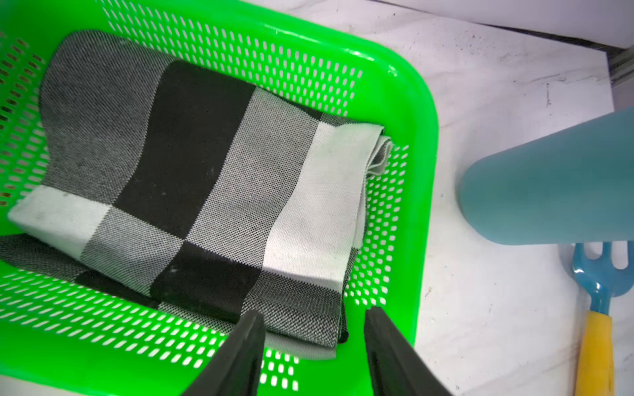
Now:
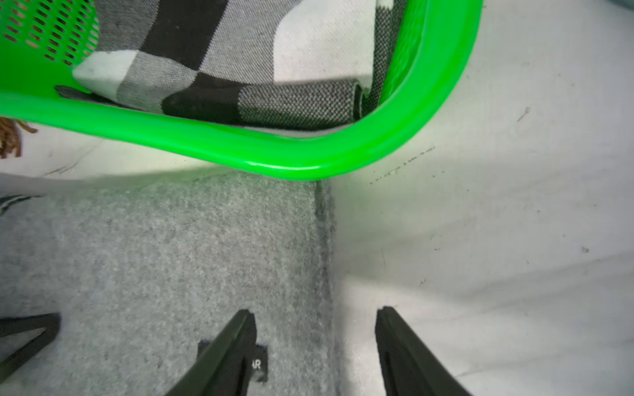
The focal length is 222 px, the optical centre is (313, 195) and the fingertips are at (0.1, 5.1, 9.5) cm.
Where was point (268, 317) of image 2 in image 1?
out of view
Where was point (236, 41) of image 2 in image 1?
[228, 221]
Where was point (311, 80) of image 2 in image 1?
[296, 275]
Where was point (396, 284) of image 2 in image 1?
out of view
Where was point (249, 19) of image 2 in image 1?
[241, 199]
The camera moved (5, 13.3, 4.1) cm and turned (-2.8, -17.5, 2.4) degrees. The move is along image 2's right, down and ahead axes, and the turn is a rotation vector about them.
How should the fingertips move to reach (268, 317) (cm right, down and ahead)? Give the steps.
Same point in image 1: out of view, so can't triangulate
Depth by eye ~ 16.9 cm
Right of the camera ~ -3.4 cm
Down from the camera ~ 8.7 cm
Offset = (right, down, depth) - fingertips = (-3.4, 8.7, 16.9) - (0.1, 5.1, 9.5) = (-3.5, 3.6, 7.4) cm
Between the fingers? no
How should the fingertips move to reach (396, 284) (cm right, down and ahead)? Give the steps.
Same point in image 1: out of view, so can't triangulate
Depth by eye ~ 16.2 cm
Right of the camera ~ 6.0 cm
Down from the camera ~ 6.1 cm
Offset = (right, down, depth) - fingertips = (6.0, 6.1, 16.2) - (0.1, 5.1, 9.5) = (5.9, 1.0, 6.7) cm
Between the fingers? no
